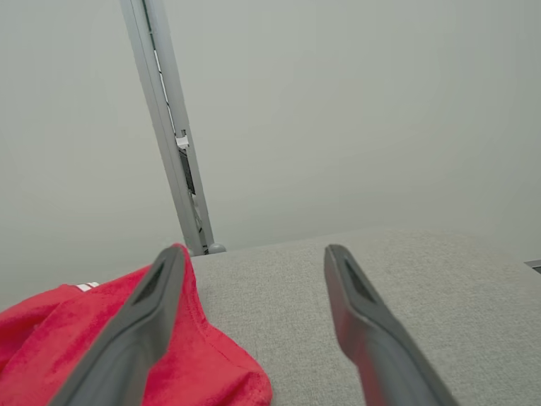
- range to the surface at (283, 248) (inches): 19.4
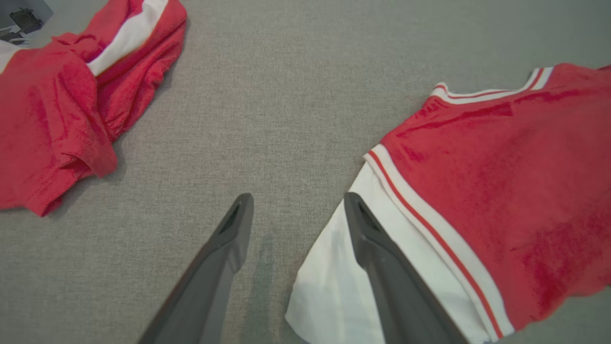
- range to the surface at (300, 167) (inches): 7.0
